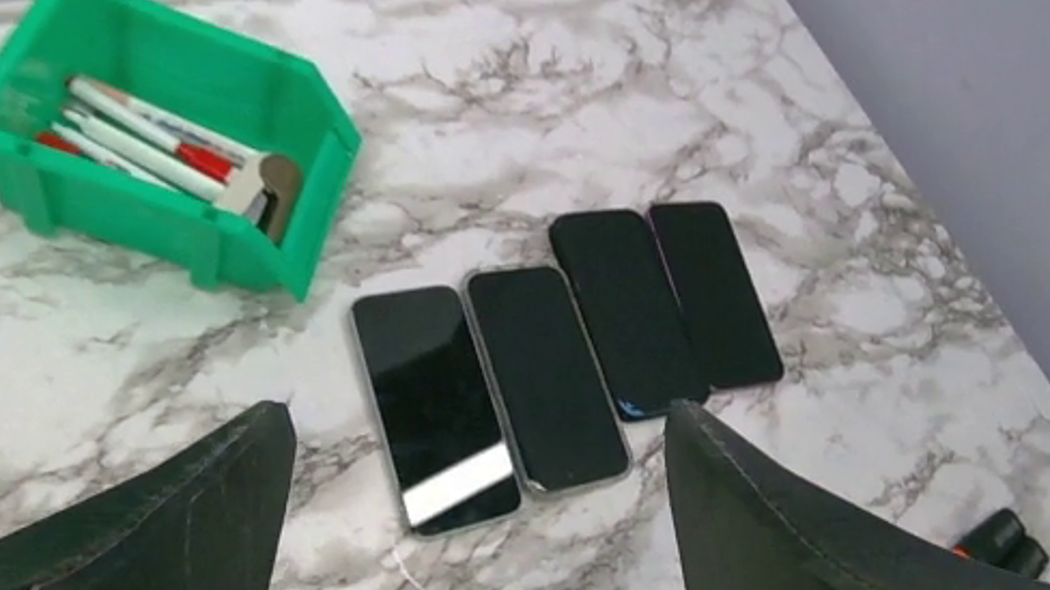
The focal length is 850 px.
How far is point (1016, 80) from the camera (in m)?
0.695
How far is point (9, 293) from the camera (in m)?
0.440
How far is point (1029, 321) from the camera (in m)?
0.741
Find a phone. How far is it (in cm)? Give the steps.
Pixel: (446, 442)
Edge pixels: (404, 291), (468, 525)
Span in the image = √((468 − 404)² + (525 − 291)²) = 243 px
Physical span ≈ 14.4 cm
Distance = focal length × physical span / span in the image = 850 × 14.4 / 243 = 50.4 cm
